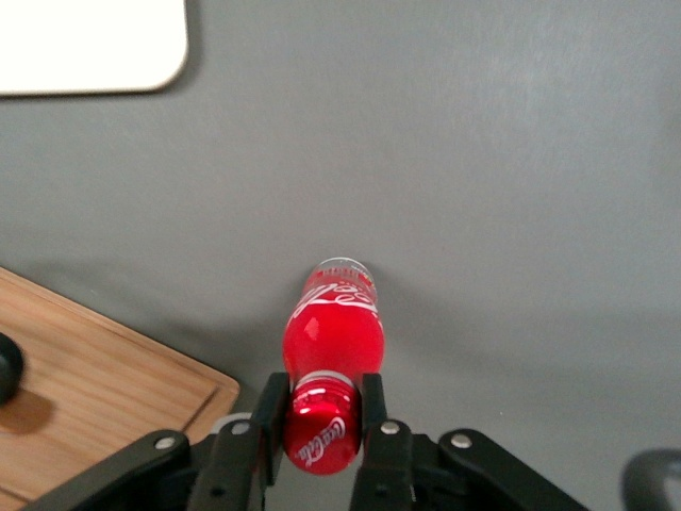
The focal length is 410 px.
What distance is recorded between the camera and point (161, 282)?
1.120 ft

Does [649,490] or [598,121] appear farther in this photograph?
[649,490]

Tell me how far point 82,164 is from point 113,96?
6.0 cm

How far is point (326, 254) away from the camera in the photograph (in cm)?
33.4

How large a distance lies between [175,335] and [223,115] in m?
0.188

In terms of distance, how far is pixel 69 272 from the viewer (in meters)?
0.342

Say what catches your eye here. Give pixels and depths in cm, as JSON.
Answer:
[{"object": "coke bottle", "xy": [331, 331], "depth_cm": 19.2}, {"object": "tray", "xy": [89, 48], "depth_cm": 31.1}]

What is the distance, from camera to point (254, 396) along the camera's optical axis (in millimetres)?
355

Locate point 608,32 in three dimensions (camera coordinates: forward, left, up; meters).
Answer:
(0.304, -0.197, 0.168)

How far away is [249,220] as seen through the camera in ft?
1.088

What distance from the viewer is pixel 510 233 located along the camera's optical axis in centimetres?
32.8

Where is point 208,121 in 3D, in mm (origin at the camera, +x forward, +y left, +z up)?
(320, 108, 105)

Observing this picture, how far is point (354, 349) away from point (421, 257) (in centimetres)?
16.3

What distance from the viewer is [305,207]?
1.079ft

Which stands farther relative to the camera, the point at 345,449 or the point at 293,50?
the point at 293,50

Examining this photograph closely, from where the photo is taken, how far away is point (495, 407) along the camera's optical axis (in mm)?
351

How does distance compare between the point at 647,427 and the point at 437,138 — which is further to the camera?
the point at 647,427

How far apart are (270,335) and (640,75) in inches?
13.94
